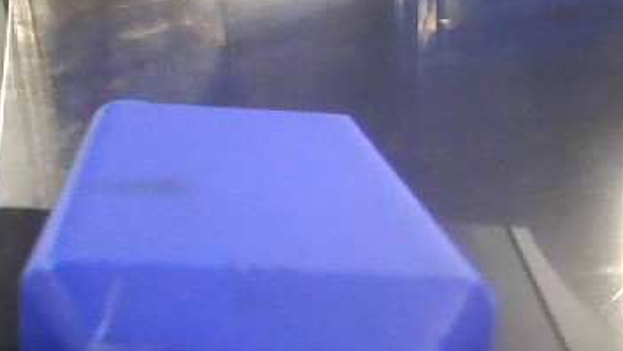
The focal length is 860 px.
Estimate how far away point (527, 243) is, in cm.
10.9
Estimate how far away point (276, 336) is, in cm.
7.2
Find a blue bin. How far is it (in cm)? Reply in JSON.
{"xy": [244, 299], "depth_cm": 7.5}
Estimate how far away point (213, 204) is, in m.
0.095
